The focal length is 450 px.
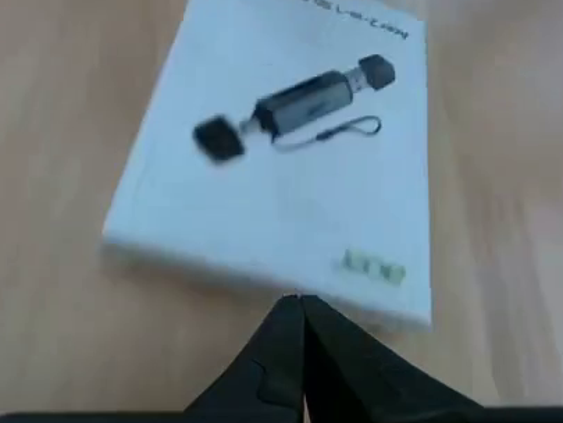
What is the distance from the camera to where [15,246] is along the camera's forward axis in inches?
4.14

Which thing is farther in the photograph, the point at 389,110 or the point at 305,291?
the point at 389,110

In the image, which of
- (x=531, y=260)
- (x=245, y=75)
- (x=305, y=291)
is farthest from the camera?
(x=531, y=260)

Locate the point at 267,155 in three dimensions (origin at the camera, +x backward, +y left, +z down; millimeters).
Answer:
(-125, 4, -15)

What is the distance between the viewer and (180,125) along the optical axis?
0.12m

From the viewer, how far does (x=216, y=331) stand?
0.368ft

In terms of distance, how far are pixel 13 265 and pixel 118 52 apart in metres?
0.07

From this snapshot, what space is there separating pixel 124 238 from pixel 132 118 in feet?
0.14

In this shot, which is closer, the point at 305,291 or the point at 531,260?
the point at 305,291

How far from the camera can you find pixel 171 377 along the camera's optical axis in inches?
4.09

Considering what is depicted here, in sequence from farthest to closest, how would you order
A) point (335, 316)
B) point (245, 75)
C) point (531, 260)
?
1. point (531, 260)
2. point (245, 75)
3. point (335, 316)

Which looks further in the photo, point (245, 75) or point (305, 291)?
point (245, 75)

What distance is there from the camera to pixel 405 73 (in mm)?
163

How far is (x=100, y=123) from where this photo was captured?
12.8 cm

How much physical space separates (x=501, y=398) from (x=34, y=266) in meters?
0.13

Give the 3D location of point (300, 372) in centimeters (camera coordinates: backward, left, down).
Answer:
(-6.9, -0.3, 2.5)

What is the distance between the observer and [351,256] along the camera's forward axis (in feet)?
0.39

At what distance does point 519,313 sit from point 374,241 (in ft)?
0.20

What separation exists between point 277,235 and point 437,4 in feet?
0.51

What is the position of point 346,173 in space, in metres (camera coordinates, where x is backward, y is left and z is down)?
(-0.131, -0.019, -0.011)

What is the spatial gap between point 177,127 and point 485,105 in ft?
0.43

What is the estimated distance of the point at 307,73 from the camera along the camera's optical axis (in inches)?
5.69

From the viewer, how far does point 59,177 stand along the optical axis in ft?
0.38
